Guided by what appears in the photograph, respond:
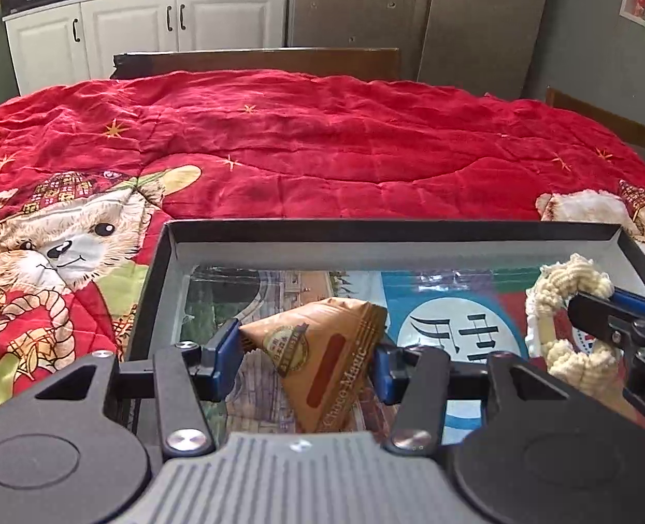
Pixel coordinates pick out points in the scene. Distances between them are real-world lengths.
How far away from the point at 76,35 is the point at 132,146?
1.55 metres

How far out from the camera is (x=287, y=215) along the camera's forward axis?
0.850 ft

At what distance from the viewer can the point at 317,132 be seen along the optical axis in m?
0.33

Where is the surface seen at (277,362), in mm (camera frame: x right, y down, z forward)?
(-16, 37, 139)

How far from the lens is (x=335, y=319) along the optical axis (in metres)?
0.13

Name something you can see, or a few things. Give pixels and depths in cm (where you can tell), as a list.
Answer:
- shallow dark-rimmed tray (388, 228): 20.7 cm
- brown triangular snack packet (324, 363): 13.3 cm
- red bear-patterned quilt (296, 149): 31.4 cm
- cream rope knot (564, 277)

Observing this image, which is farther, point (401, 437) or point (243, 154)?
point (243, 154)

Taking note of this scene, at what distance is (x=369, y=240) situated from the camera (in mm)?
209

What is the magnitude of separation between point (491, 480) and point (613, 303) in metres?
0.15

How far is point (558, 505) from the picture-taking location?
0.130ft

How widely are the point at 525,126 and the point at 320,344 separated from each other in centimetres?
42.4

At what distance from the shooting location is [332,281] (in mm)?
210

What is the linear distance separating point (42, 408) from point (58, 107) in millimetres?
425

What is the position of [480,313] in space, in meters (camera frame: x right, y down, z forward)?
(0.089, 0.030, 0.205)

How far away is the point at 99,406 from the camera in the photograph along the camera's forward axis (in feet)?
0.21

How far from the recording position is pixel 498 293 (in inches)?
8.46

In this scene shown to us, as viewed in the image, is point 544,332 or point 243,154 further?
point 243,154

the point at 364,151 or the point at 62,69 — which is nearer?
the point at 364,151
